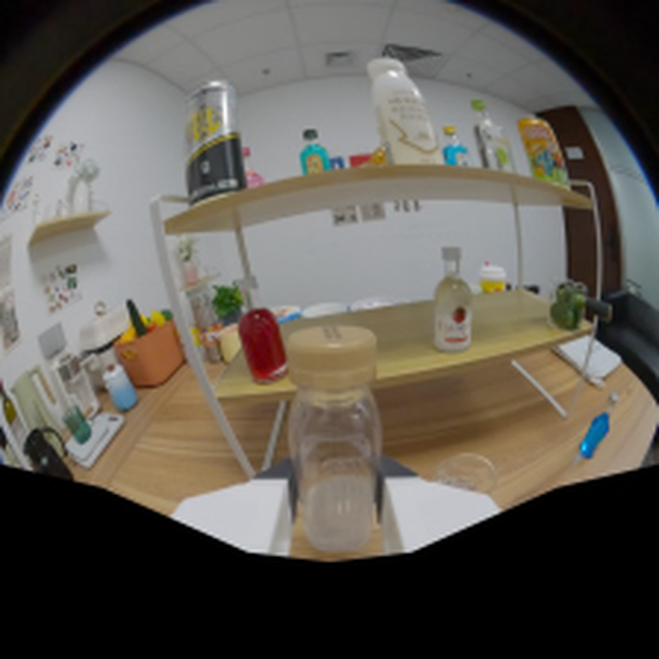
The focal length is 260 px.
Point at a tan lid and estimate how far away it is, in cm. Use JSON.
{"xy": [333, 357], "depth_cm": 8.3}
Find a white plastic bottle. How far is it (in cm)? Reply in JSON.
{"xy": [407, 130], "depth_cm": 15.9}
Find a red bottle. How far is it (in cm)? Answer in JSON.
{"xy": [260, 333], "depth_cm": 22.1}
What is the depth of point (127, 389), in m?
0.49
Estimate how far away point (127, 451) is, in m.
0.35
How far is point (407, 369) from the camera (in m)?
0.22
